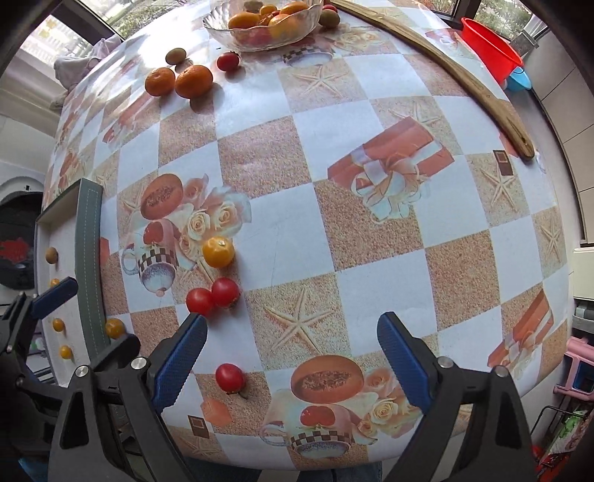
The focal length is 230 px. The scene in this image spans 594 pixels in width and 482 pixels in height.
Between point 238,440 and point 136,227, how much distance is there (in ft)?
0.72

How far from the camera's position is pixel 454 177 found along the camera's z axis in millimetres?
137

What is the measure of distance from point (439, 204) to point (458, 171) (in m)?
0.04

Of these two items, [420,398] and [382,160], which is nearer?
[420,398]

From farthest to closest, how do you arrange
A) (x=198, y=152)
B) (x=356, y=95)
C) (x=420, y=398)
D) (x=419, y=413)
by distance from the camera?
(x=198, y=152) > (x=356, y=95) > (x=419, y=413) > (x=420, y=398)

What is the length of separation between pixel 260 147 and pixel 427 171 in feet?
0.42

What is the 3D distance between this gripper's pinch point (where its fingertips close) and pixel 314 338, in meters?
0.03

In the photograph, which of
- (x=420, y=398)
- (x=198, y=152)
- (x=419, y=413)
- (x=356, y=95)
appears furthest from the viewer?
(x=198, y=152)

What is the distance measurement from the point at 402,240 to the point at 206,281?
14.6 cm

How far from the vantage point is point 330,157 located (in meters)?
0.15

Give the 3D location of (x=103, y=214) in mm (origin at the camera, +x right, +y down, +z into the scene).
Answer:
(-214, -44, 193)

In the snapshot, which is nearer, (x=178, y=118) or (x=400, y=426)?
(x=400, y=426)

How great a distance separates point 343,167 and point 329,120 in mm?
43

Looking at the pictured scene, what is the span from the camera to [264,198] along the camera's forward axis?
160mm

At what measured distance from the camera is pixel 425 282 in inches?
5.49

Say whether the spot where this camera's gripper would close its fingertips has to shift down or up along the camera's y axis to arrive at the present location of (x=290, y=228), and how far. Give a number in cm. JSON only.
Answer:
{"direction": "up", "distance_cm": 5.4}

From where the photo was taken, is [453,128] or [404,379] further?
[453,128]

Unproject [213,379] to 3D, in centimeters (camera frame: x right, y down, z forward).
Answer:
(-6.5, 10.6, 16.2)

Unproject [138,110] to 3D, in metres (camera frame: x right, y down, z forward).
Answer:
(-0.191, -0.178, 0.195)

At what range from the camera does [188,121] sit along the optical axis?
0.584 feet

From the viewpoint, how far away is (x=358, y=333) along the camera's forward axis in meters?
0.15

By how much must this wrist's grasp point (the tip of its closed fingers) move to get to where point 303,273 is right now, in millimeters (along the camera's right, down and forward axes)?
(7, -23, 25)

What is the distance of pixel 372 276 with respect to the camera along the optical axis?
0.15 metres

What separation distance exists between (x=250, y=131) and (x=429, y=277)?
177 millimetres

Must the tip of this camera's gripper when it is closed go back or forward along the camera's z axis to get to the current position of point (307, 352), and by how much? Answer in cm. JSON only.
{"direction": "forward", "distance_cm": 2.1}

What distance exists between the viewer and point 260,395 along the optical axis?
15.4 centimetres

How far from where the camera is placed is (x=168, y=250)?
6.82 inches
